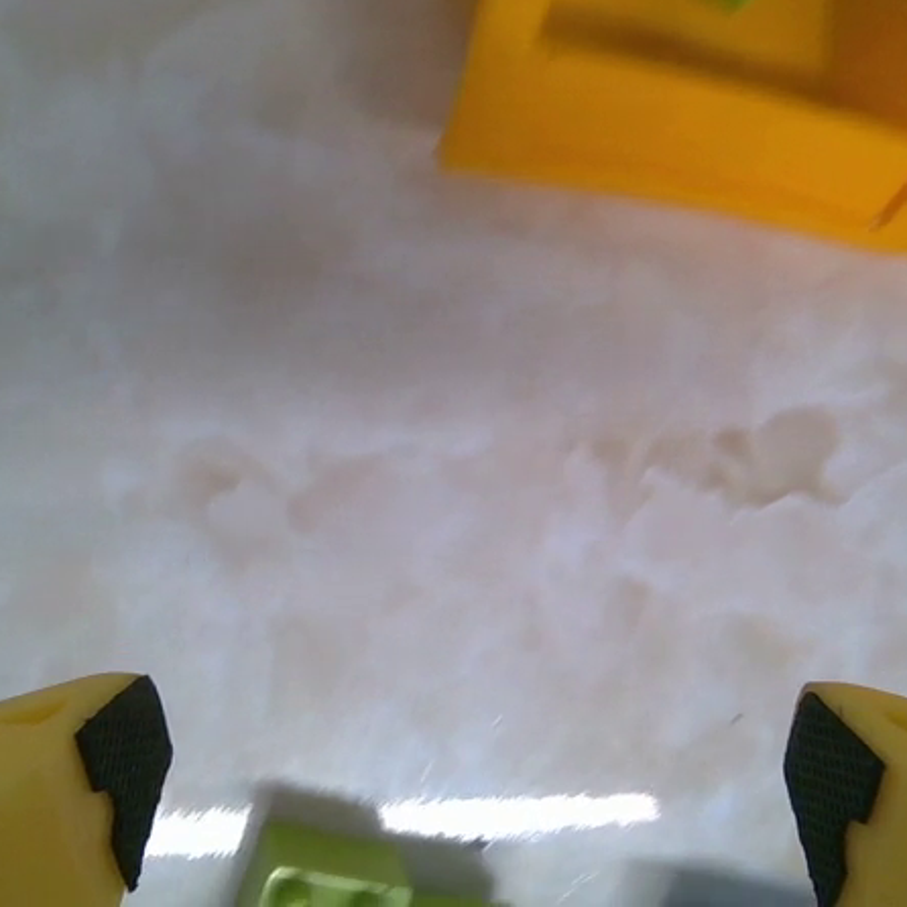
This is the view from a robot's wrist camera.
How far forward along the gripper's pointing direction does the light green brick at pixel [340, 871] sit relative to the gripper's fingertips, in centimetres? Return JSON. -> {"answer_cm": 4.3}
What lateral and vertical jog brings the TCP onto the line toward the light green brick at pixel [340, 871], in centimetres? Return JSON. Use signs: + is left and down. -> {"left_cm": 2.9, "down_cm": 9.0}
